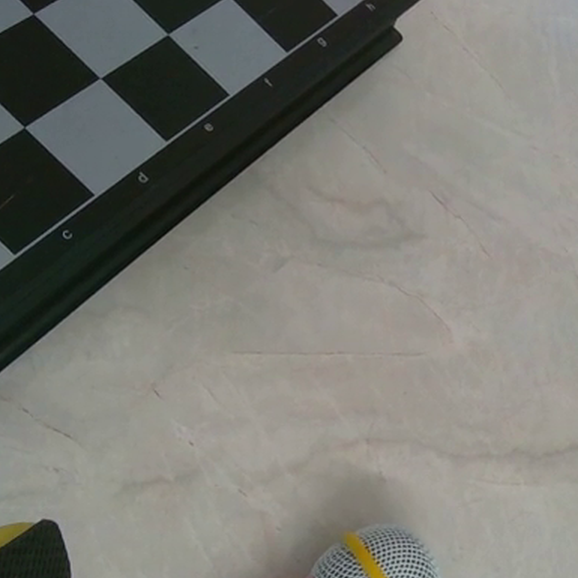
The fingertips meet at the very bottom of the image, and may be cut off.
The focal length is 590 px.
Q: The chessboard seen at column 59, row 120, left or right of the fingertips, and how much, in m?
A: Probably 0.123 metres left.
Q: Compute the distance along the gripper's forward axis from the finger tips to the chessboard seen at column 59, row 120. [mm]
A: 192 millimetres forward.
